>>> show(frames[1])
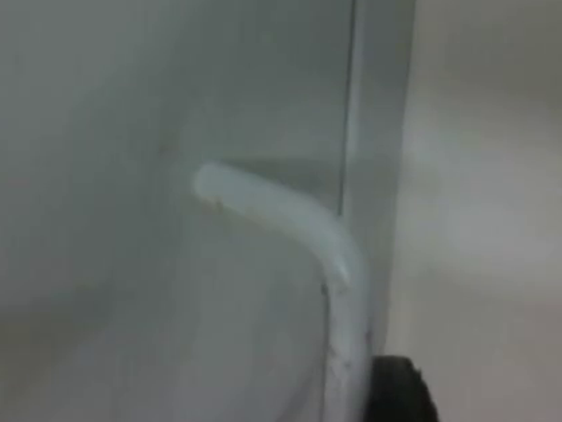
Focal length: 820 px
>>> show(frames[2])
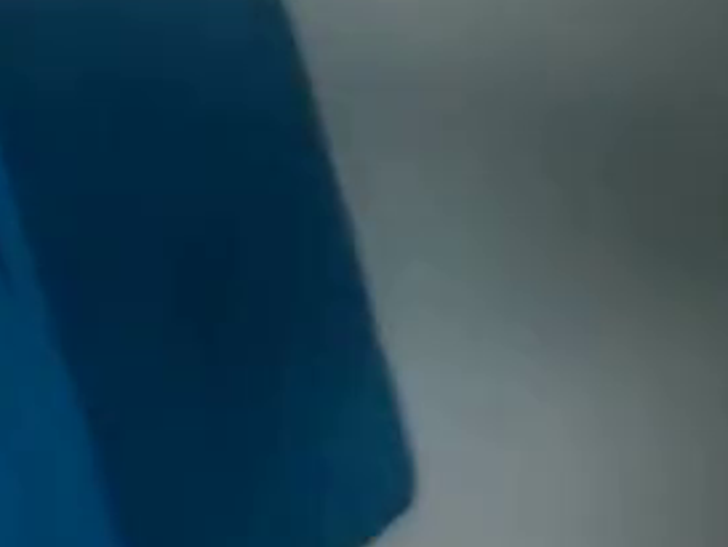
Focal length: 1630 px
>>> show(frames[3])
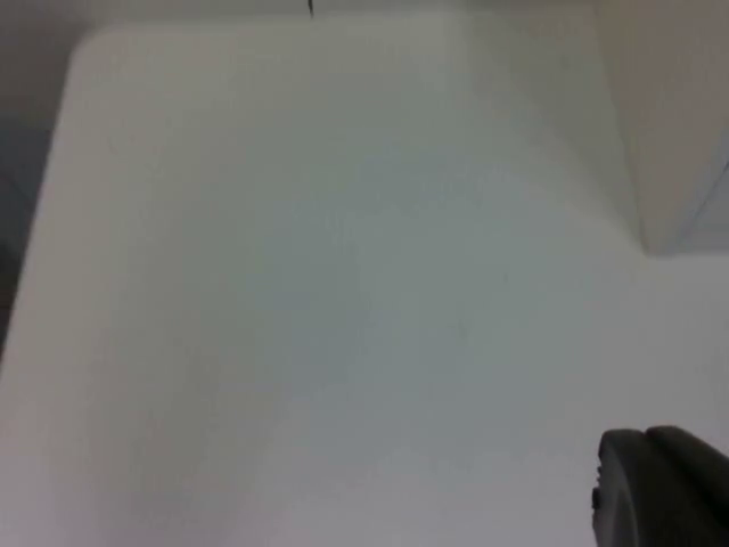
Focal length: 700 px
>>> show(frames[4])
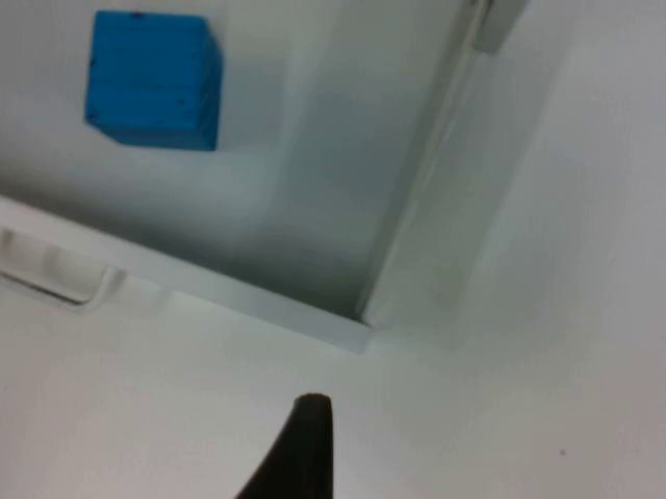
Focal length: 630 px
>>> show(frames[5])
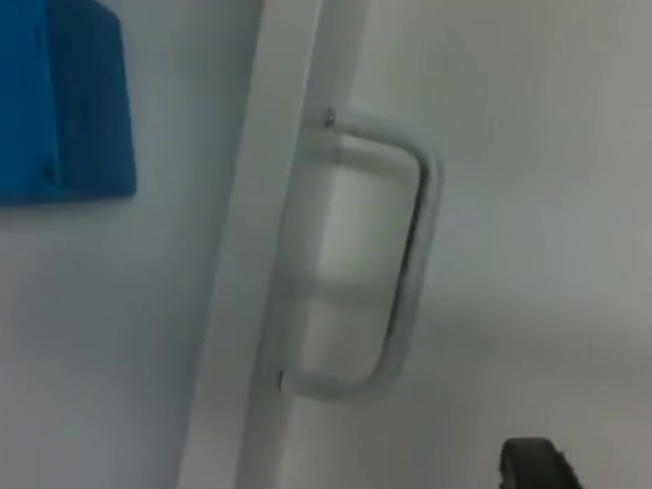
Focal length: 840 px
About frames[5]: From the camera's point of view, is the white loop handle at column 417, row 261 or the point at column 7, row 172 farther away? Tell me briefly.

The white loop handle at column 417, row 261, I'd say.

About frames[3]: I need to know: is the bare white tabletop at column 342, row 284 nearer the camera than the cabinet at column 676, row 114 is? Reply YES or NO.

NO.

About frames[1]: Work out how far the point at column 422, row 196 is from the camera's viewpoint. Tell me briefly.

Estimated at 15.9cm.

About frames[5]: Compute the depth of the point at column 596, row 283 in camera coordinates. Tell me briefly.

21.9cm.

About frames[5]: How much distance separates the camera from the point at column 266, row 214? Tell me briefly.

It's roughly 19.0cm from the lens.

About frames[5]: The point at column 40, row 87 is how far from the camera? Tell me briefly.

It's roughly 18.8cm from the lens.

